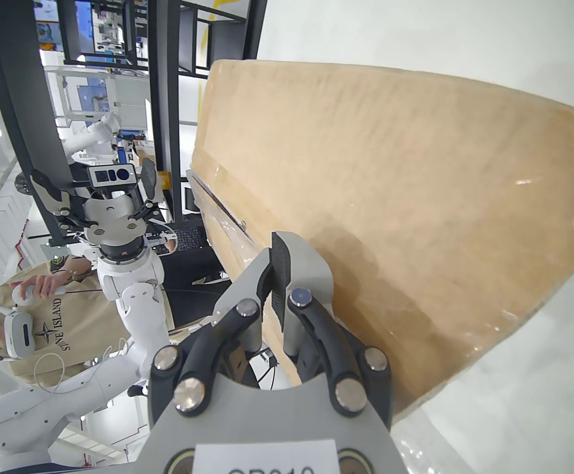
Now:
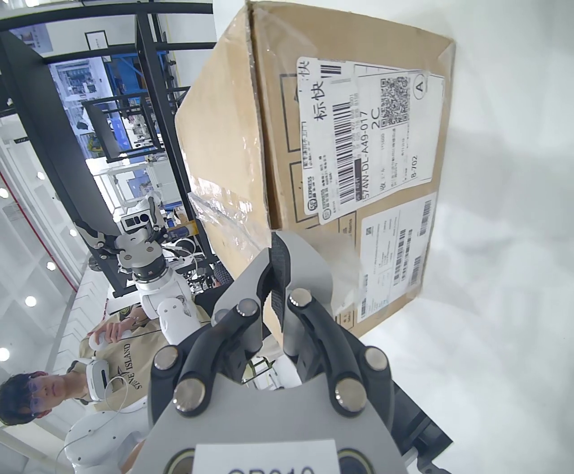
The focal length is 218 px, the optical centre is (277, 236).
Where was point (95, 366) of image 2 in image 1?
[16, 319]
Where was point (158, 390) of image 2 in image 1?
on the gripper
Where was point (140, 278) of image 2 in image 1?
[108, 257]
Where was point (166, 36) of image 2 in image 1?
out of view
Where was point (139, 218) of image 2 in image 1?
[115, 173]
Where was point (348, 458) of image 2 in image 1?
on the gripper
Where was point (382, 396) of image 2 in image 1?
on the gripper
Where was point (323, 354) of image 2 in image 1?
on the gripper
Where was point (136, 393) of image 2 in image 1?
[63, 353]
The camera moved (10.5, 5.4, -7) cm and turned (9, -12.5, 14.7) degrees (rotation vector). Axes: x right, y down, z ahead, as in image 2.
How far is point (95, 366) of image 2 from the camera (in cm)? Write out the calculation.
In image 1: (16, 319)
Lens distortion: too large to triangulate
Depth ≈ 78.4 cm
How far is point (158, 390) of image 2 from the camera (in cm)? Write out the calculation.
In image 1: it moves with the camera, so can't triangulate
Depth ≈ 6.2 cm
